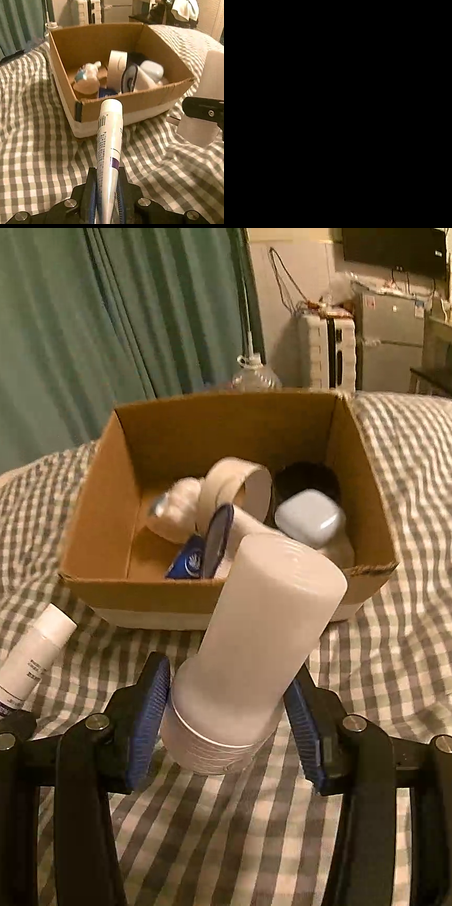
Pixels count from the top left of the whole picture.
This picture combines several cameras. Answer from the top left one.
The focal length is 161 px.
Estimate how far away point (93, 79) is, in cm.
27.7
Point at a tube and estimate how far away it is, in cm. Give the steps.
Location: (108, 146)
Edge pixels: (96, 170), (118, 171)
Size in pixels = √((118 − 96)² + (171 − 170)²) = 22 px
Real size ≈ 1.4 cm
Depth = focal length × real size / size in pixels = 161 × 1.4 / 22 = 10.2 cm
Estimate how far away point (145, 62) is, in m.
0.294
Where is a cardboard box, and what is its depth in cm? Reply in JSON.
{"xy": [163, 109], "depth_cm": 28.9}
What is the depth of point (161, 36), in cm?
45.3
